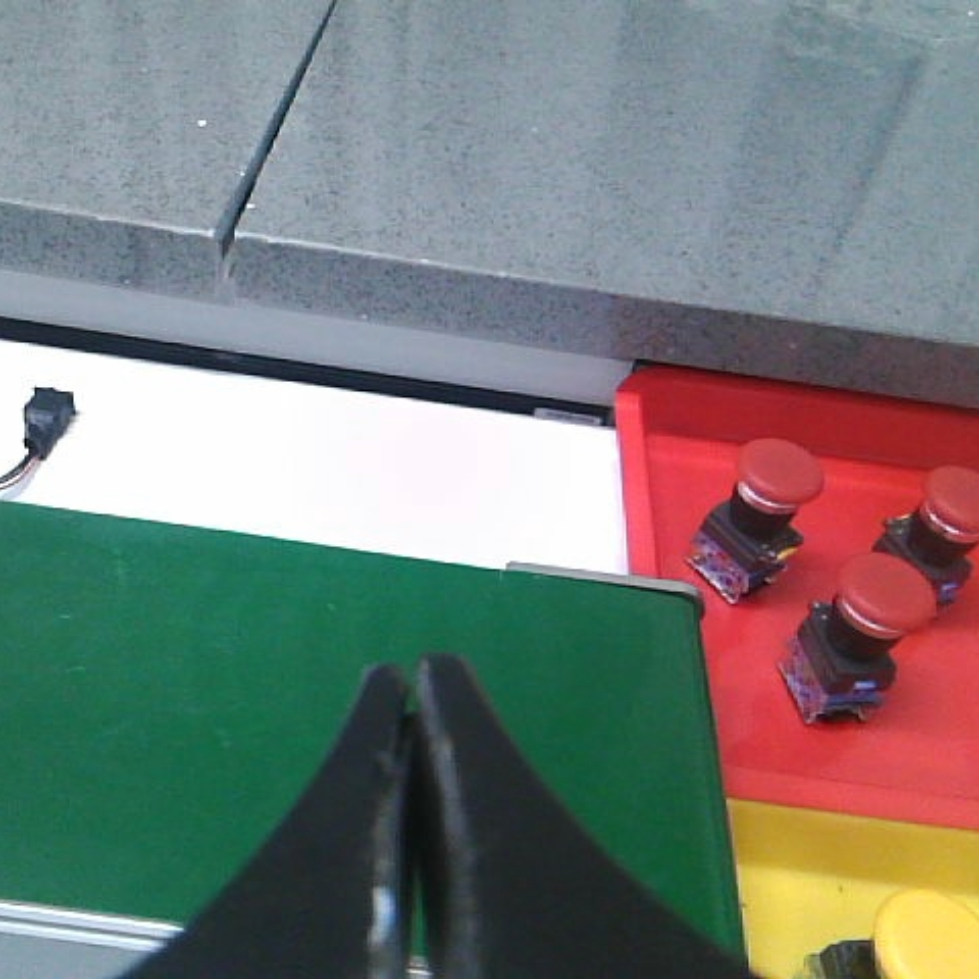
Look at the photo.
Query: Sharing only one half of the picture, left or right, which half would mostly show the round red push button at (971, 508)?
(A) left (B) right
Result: (B) right
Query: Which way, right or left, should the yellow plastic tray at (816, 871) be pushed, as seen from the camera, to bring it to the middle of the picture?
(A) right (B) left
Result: (B) left
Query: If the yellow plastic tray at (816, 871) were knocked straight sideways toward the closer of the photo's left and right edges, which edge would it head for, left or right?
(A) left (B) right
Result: (B) right
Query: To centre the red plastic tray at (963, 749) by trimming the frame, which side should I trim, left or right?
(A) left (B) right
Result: (A) left
